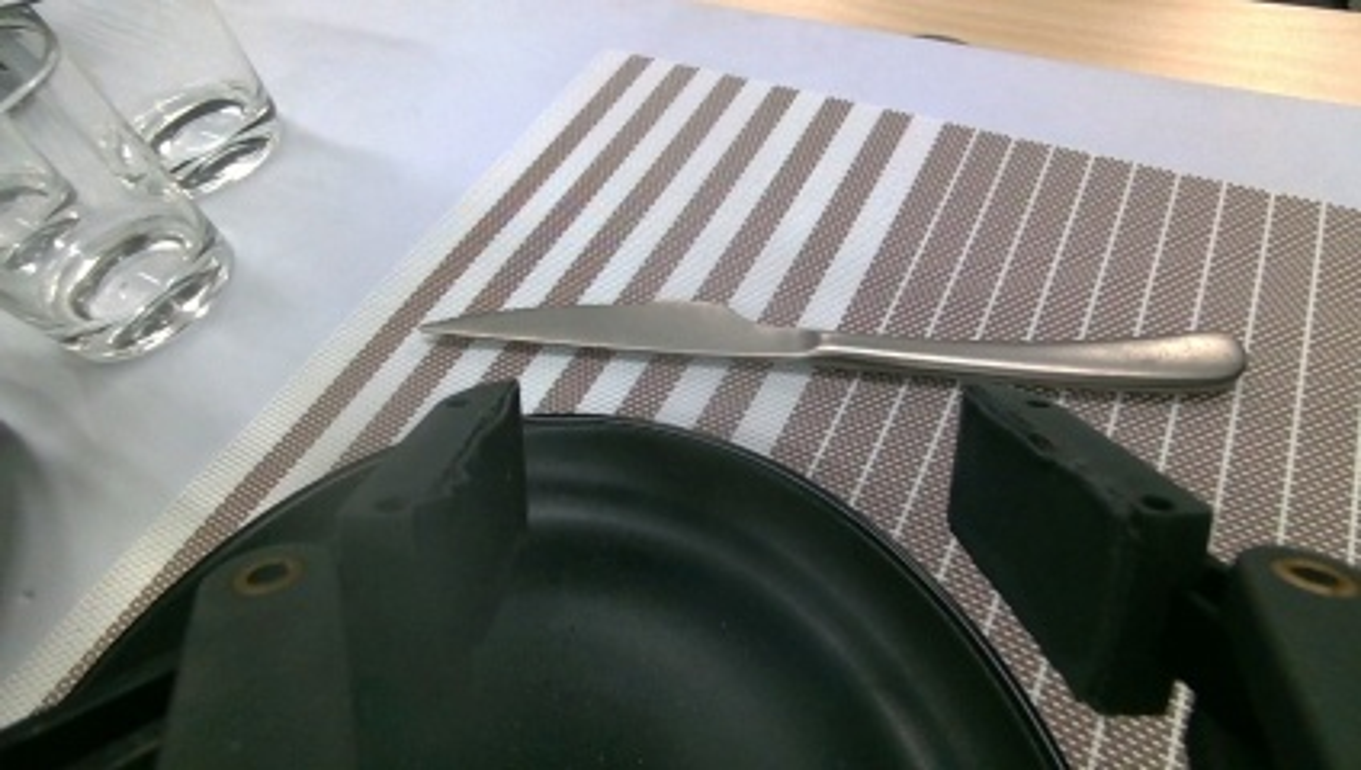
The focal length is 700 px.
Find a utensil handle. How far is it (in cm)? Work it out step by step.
Position in the image: (1182, 360)
Opposite edges: (816, 362), (1243, 362)
Size in the image = 1243 - 816 = 427 px
True size ≈ 10.8 cm
Depth = focal length × true size / size in the image = 700 × 10.8 / 427 = 17.7 cm
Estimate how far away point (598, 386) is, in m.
0.206
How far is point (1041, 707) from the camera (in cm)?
14.5
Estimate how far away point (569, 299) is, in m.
0.226
